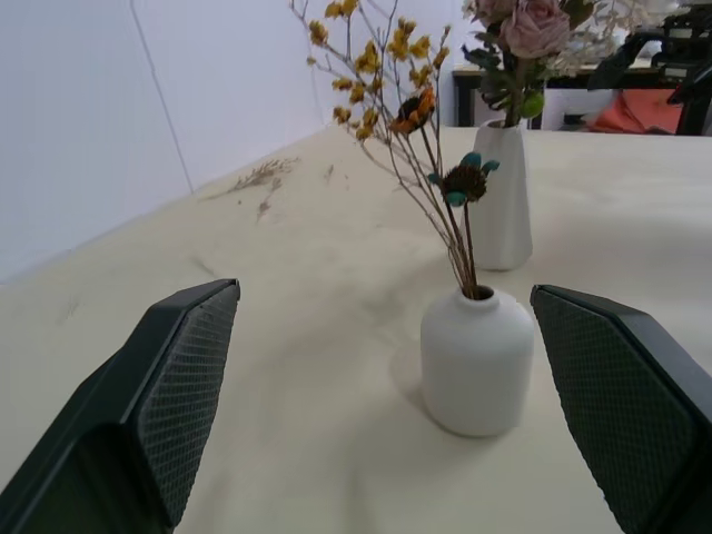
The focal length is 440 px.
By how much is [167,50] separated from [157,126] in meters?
0.118

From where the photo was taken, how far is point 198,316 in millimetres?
79

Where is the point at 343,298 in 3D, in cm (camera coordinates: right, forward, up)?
(-1.1, 44.6, -3.1)

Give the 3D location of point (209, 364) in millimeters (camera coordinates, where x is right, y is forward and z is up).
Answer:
(-27, 84, -18)

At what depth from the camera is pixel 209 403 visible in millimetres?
83

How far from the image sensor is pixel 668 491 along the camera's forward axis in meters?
0.061

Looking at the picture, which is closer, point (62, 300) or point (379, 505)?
point (379, 505)

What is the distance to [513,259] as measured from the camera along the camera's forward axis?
0.438 metres

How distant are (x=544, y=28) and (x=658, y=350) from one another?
0.308m

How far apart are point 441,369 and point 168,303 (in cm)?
21.3

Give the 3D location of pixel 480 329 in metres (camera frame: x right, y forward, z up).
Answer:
(0.073, 0.252, -0.036)

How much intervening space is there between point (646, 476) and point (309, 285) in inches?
16.49

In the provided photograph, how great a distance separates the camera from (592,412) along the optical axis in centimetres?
7.9

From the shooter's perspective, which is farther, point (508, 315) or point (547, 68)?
point (547, 68)

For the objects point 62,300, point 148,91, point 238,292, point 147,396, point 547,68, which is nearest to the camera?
point 147,396

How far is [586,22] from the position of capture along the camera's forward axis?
331 mm

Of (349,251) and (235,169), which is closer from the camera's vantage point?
(349,251)

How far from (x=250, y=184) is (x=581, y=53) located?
58.4 centimetres

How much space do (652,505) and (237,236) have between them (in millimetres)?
583

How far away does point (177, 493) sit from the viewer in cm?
6.9

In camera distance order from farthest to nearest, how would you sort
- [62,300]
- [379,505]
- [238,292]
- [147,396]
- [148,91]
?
[148,91], [62,300], [379,505], [238,292], [147,396]

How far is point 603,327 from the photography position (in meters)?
0.076

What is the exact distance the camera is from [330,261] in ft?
1.675
